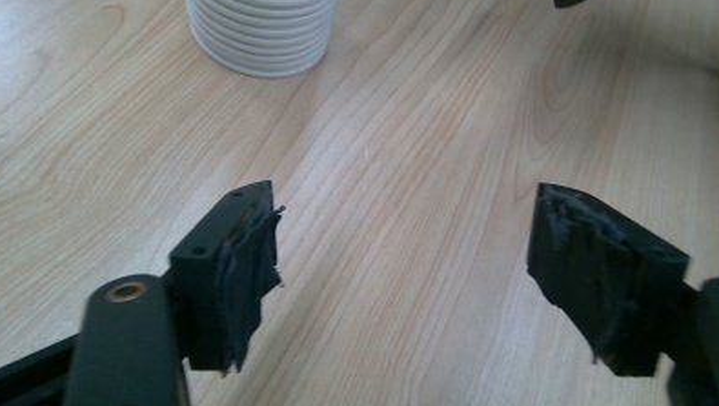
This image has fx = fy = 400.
The image puts the point at x=37, y=102 at a depth of one hundred sixty-six millimetres.
The point at x=678, y=84 and the point at x=37, y=102 sit about three hundred ninety-five millimetres from each other.
As for the point at x=48, y=22 and the point at x=126, y=224, the farther away is the point at x=48, y=22.
Between the point at x=707, y=181 and the point at x=290, y=323, the more distant from the lens is the point at x=707, y=181.
In the depth comparison of the point at x=472, y=399 and the point at x=678, y=84, the closer one is the point at x=472, y=399.
A straight line from the point at x=290, y=323 to the point at x=48, y=22 would be one hundred seventy-seven millimetres long.
